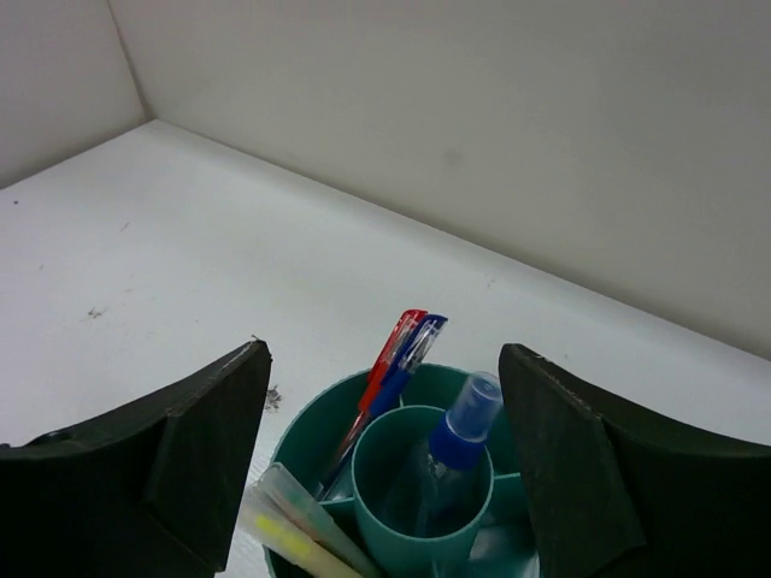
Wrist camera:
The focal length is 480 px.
[request] Does the blue cap at (460, 434) lie closer than 5cm to the tips of the claw?
Options: Yes | No
[reply] No
[request] Tell me the gap between the fingertips and the organizer at (316, 430).
Options: 13.7cm | 24.7cm | 7.7cm
[reply] 13.7cm
[request] Distance, please: fingertips to the blue pen at (419, 343).
Options: 10.3cm | 1.0cm | 4.8cm | 2.2cm
[reply] 10.3cm
[request] Given the gripper's current pointing direction, how far ahead of the fingertips is the red pen at (394, 348)?
Options: 10.7cm | 5.9cm
[reply] 5.9cm
[request] Relative to my fingertips, how far to the side is the red pen at (394, 348)?
[reply] 0.6cm to the right
